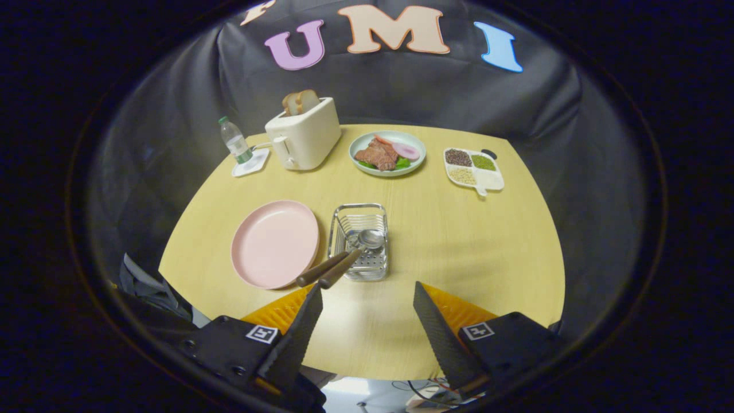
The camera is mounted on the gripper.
Q1. Measure the worktop at (459, 240) to point (526, 224), straight line. [millimeters]
A1. 202 mm.

Q2. Between point (253, 149) and the worktop at (459, 240), what's closest to the camera?
A2. The worktop at (459, 240).

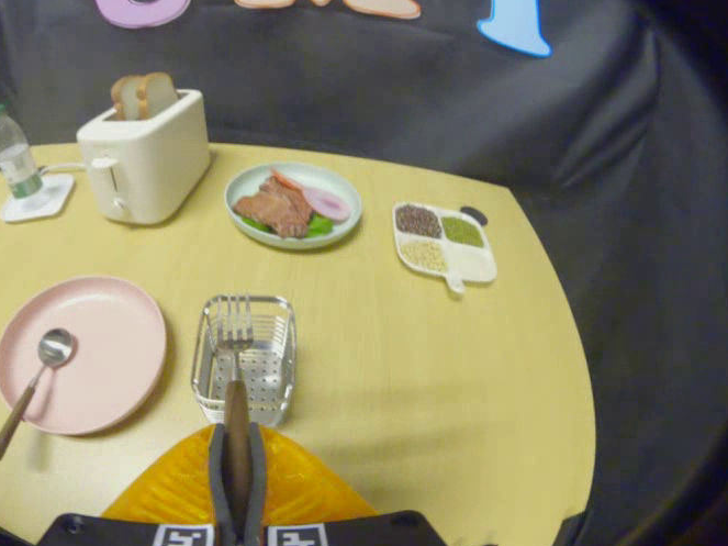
Q3. Measure the table at (410, 370) to the cream toaster at (144, 157), straight line. [millimeters]
A3. 437 mm.

Q4. Between the white divided tray at (445, 244) and the table at (410, 370), what's closest to the camera?
A4. The table.

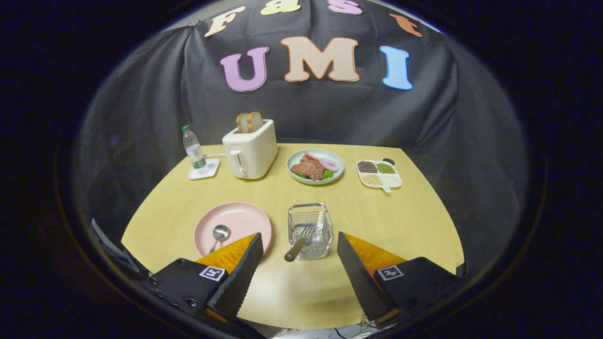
Q5. Measure the white coaster at (203, 169) to point (233, 135), straight line. [millimeters]
A5. 252 mm.

Q6. Between the spoon at (219, 234) and the cream toaster at (250, 149), what's closest to the camera?
A6. The spoon.

